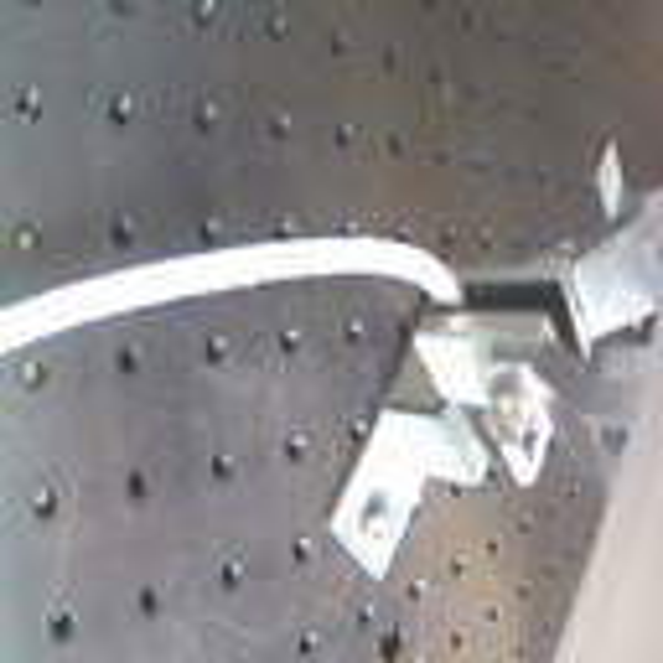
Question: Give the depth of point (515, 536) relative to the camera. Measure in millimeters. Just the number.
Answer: 229

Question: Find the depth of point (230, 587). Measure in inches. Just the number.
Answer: 5.8

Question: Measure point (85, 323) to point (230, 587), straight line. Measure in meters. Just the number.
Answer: 0.068

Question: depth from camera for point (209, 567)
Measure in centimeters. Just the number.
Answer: 14.3

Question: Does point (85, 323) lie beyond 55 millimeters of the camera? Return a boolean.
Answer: True

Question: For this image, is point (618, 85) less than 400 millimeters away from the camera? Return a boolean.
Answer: True

